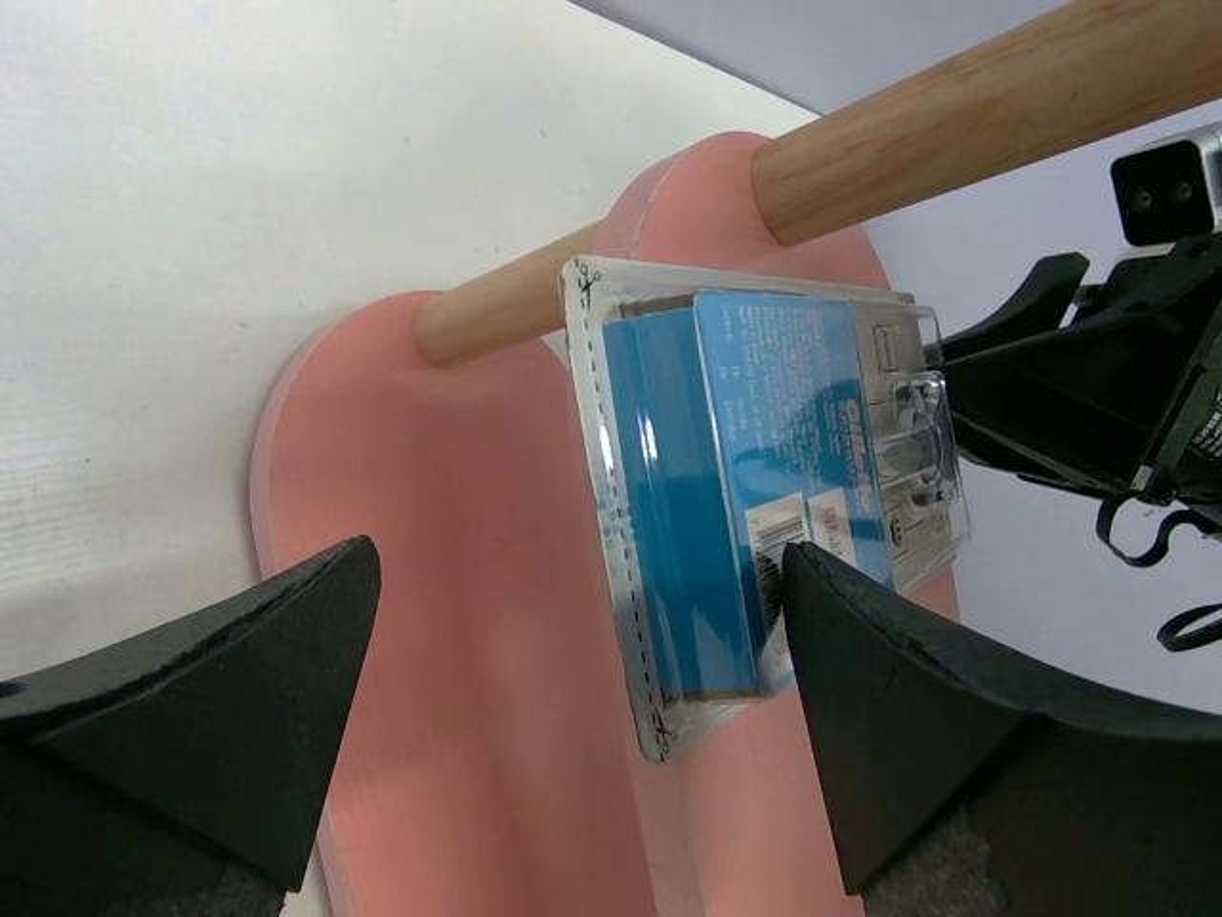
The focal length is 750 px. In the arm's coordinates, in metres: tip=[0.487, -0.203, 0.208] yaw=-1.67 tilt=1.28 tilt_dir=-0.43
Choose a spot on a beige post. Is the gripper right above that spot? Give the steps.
Beige post: at (1096, 67)
Spot straight below the gripper: (581, 553)
Gap right in the picture: about 0.058 m
Gap up in the picture: about 0.100 m
Picture right, in the arm's axes = (cos(yaw), sin(yaw)) = (cos(-1.67), sin(-1.67)) = (-0.099, -0.995)
Picture up, in the arm's axes = (-sin(yaw), cos(yaw)) = (0.995, -0.099)
Move = gap right * picture right + gap up * picture up = 0.058 * (-0.099, -0.995) + 0.100 * (0.995, -0.099) = (0.094, -0.068) m
Target = tip + move = (0.487, -0.203) + (0.094, -0.068) = (0.581, -0.271) m
Length of the move = sqrt(0.094^2 + (-0.068)^2) = 0.116 m
Lined up (within 0.02 m)? 0.116 >= 0.02, so no
